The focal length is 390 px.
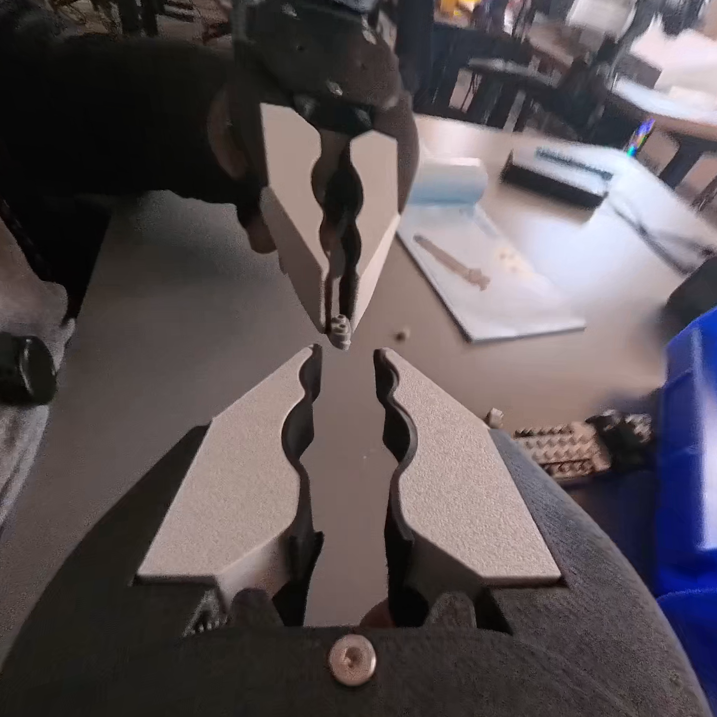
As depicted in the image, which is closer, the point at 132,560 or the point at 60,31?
the point at 132,560

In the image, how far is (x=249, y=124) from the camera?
0.580 ft

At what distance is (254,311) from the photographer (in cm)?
27.3

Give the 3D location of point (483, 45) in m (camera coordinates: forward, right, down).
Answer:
(1.613, 0.471, -1.179)

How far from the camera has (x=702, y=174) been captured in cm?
374.9

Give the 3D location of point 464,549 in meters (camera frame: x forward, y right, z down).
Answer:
(0.066, 0.018, 0.034)

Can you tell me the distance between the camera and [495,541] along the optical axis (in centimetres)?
6.8

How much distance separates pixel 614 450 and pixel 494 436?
0.189m

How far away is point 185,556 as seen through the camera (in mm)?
63

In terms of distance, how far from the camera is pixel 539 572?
0.063m

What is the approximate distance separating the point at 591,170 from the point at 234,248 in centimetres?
59.1

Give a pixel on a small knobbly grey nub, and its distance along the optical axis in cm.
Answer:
[339,332], 16.5 cm

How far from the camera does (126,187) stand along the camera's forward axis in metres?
0.296

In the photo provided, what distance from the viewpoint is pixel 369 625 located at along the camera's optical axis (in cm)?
15.7

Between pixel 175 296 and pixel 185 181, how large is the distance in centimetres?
8.5

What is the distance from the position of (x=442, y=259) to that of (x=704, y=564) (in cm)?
28.3

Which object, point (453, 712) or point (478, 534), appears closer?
point (453, 712)

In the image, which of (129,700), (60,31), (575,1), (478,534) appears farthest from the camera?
(575,1)
